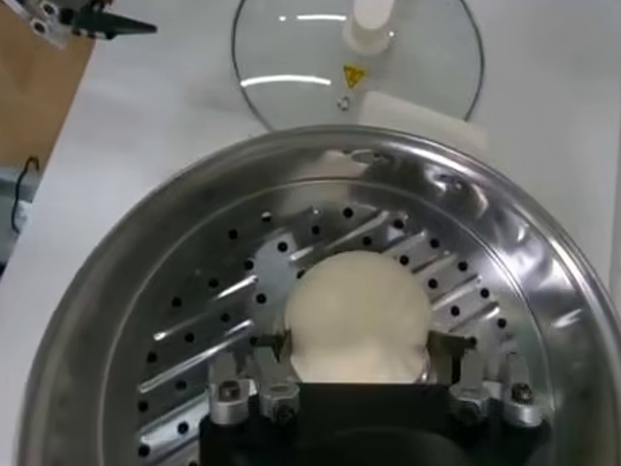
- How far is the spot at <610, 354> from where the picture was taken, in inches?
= 8.6
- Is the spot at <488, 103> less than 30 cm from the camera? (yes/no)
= no
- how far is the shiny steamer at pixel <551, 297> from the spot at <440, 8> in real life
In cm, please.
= 41.1
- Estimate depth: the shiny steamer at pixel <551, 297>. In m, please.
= 0.253
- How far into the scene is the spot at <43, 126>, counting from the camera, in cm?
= 127.0
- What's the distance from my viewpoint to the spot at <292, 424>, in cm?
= 14.3
